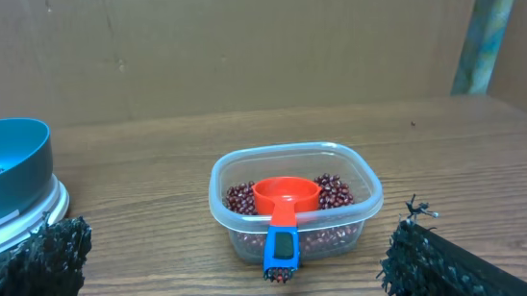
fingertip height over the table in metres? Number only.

0.185

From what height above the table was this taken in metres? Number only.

0.257

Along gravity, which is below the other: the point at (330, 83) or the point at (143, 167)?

point at (143, 167)

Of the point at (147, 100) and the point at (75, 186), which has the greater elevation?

point at (147, 100)

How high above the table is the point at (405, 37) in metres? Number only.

0.125

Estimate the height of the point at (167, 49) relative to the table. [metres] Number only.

0.136

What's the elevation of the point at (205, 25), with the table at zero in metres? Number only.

0.174

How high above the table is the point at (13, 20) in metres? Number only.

0.207

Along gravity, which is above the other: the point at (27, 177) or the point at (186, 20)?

point at (186, 20)

